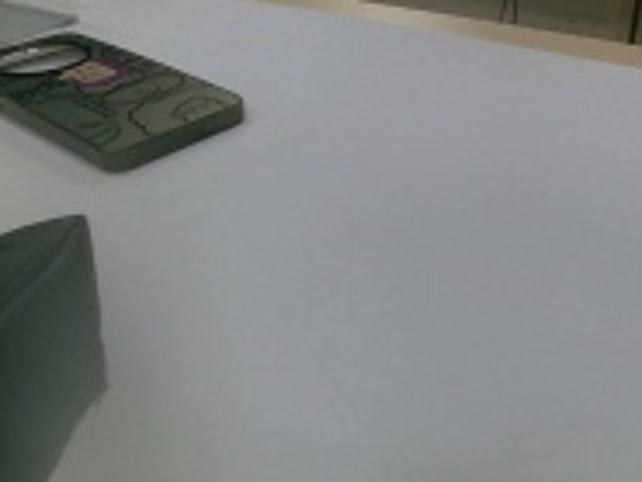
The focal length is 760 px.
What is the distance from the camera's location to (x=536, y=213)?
0.976ft

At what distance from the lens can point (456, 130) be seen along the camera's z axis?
36.3cm

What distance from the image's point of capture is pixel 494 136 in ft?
1.163

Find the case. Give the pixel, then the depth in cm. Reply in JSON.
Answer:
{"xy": [95, 98], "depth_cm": 37.7}

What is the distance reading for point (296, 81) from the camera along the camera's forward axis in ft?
1.372

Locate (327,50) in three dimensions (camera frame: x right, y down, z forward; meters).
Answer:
(0.005, -0.118, 0.460)

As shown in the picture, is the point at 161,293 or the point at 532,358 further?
the point at 161,293

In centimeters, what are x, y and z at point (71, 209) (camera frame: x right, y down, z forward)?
(-9.9, -1.3, 31.2)

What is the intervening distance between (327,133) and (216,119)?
0.053 m

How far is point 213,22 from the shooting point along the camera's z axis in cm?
50.9

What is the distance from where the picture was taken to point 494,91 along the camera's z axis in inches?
15.87

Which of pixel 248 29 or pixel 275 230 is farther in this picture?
pixel 248 29

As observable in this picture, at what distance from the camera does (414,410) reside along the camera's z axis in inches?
8.42

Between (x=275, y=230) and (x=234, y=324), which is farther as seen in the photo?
(x=275, y=230)

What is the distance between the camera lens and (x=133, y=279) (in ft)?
0.893

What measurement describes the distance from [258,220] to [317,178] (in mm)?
40

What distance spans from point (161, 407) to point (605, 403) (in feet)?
0.412

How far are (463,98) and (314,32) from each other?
0.451 feet
